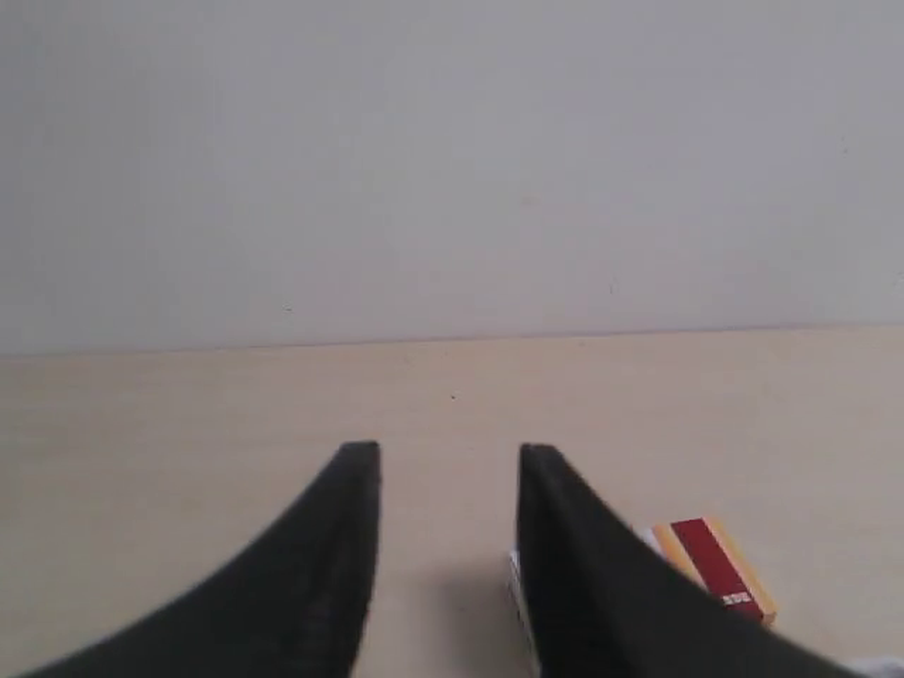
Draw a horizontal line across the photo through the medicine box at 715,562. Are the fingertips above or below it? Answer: above
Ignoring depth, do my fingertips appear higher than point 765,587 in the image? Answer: yes
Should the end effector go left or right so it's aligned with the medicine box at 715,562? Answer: right
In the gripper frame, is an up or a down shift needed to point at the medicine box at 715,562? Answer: down
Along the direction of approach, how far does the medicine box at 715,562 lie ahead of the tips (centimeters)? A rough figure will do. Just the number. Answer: 20
